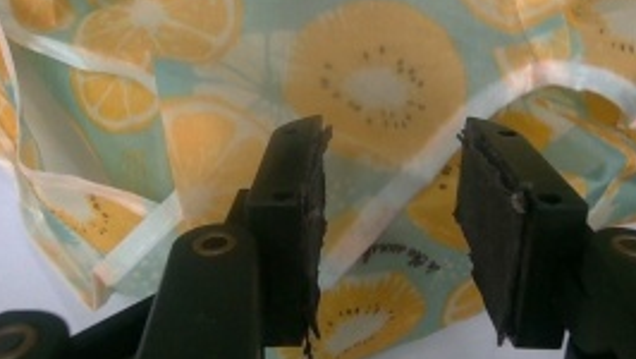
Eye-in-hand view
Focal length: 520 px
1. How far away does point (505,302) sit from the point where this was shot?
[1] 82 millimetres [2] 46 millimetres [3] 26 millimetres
[1]
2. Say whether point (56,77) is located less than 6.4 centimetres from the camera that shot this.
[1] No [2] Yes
[1]
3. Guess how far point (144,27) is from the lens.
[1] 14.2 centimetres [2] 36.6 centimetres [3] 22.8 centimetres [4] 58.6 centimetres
[1]
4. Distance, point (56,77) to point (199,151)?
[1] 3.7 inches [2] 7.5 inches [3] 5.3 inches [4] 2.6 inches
[4]
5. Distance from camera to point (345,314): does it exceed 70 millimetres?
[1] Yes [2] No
[1]
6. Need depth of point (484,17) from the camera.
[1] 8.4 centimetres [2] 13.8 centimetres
[2]
